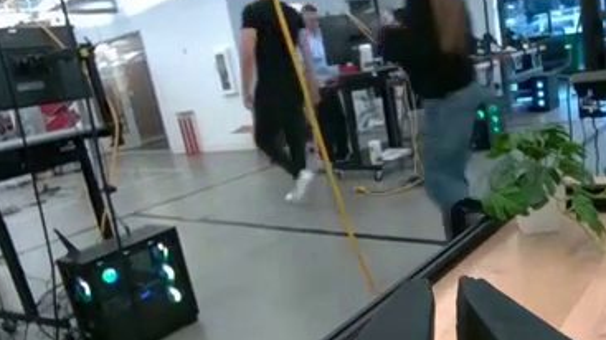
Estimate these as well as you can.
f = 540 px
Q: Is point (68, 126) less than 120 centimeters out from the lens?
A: No
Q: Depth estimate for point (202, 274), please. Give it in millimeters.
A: About 3120 millimeters.
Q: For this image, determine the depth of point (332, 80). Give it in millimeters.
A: About 4517 millimeters from the camera.
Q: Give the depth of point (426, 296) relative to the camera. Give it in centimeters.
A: About 9.2 centimeters from the camera.
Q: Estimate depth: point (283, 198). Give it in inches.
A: Roughly 172.9 inches.
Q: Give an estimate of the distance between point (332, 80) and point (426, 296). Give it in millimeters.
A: ~4498 millimeters
